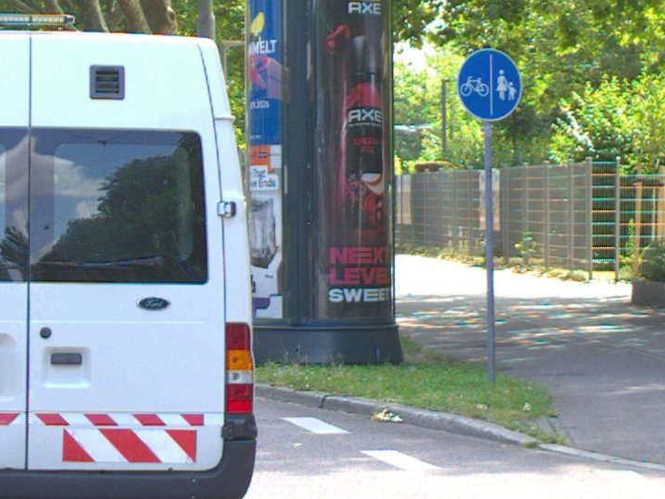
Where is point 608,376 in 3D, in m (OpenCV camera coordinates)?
(2.54, 1.17, 29.42)

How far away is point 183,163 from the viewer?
15213 mm

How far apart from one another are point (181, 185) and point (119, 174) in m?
0.31

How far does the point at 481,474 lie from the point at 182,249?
17.7 ft

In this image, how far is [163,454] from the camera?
1266cm

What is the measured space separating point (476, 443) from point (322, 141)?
9.13 meters

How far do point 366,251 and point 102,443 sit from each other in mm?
18602

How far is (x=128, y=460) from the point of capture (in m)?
12.6

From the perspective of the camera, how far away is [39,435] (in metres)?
12.5

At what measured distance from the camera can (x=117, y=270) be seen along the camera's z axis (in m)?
15.2

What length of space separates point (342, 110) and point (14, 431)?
18.6 metres

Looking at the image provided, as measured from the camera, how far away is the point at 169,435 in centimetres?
1262

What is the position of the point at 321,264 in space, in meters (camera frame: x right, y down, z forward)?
(-0.11, 0.14, 31.11)

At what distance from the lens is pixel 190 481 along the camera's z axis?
41.4ft

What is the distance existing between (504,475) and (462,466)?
826mm

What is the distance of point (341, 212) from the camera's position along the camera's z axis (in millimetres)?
31044

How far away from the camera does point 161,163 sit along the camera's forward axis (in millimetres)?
15206

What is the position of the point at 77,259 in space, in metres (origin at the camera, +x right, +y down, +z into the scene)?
(-1.22, 0.05, 15.11)
